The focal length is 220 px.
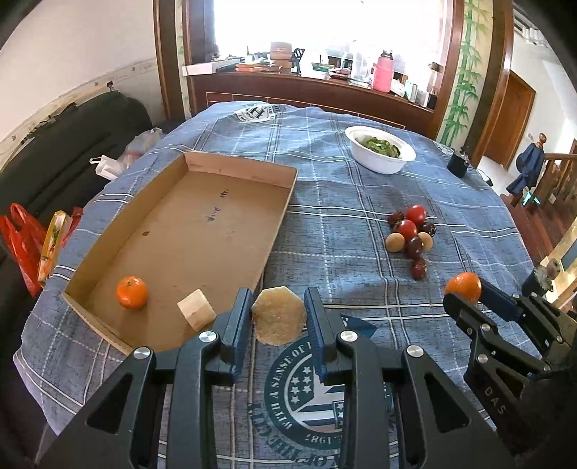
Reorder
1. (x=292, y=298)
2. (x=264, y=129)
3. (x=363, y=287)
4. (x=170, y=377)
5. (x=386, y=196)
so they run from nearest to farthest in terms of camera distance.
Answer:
1. (x=170, y=377)
2. (x=292, y=298)
3. (x=363, y=287)
4. (x=386, y=196)
5. (x=264, y=129)

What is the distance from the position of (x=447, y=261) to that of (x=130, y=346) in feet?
1.371

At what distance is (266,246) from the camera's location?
0.864ft

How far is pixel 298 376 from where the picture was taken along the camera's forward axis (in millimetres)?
170

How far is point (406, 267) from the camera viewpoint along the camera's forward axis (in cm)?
25.8

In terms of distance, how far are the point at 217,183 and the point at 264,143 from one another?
166 millimetres

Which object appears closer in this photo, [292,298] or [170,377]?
[170,377]

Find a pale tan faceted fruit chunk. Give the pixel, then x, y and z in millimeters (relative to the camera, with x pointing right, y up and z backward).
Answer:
[278, 315], at (-5, -40, -105)

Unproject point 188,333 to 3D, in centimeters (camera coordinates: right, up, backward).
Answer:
(-9.5, -9.6, -18.5)

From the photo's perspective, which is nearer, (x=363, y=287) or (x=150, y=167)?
(x=363, y=287)

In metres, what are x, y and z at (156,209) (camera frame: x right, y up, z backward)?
(-0.196, 0.038, -0.291)

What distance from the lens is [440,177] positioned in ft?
1.429

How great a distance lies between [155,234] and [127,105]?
43.92 inches

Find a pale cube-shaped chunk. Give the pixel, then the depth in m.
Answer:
(196,313), 0.175 m

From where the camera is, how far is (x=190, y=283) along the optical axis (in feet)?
0.722

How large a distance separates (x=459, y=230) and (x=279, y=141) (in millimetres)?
404

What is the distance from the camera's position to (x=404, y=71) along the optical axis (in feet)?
2.185

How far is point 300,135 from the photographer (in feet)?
1.582

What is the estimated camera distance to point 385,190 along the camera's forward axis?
0.360m

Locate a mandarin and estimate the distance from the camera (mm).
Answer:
[132, 291], 176 mm

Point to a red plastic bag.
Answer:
(21, 238)

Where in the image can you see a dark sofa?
(71, 144)
